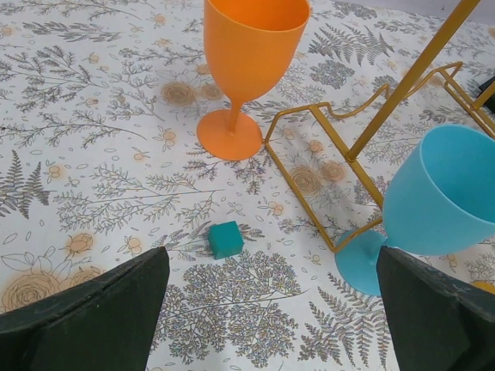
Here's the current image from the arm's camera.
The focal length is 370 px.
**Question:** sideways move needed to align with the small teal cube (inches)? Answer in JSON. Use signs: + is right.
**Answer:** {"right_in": -1.8}

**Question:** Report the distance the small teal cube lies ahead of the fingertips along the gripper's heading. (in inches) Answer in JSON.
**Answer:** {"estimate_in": 4.7}

